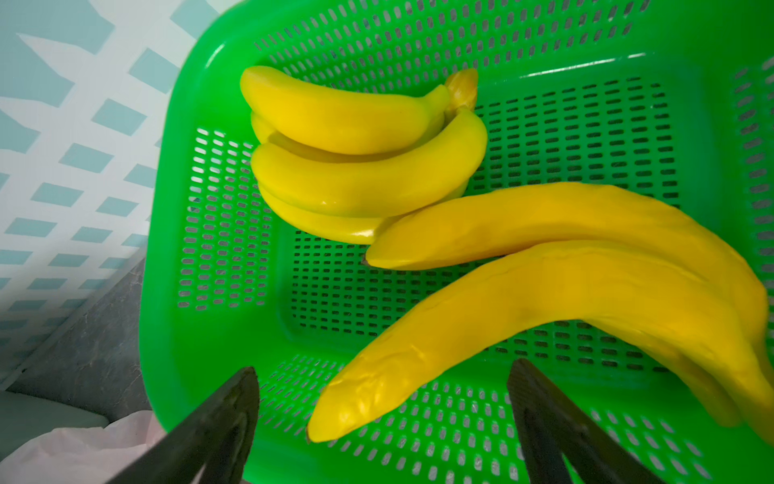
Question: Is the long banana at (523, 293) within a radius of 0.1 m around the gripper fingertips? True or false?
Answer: true

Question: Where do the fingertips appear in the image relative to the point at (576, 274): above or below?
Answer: below

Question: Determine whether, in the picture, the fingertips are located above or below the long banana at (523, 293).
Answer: below

